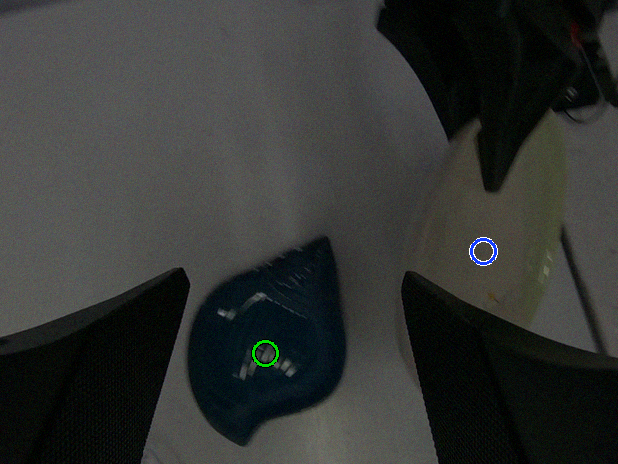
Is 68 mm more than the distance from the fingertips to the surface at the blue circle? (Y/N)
N
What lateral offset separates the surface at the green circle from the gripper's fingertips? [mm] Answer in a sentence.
The arm's lateral step to align the jaws with the surface at the green circle is 36 mm left.
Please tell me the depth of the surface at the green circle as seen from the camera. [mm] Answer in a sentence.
The z-distance from the camera to the surface at the green circle is 373 mm.
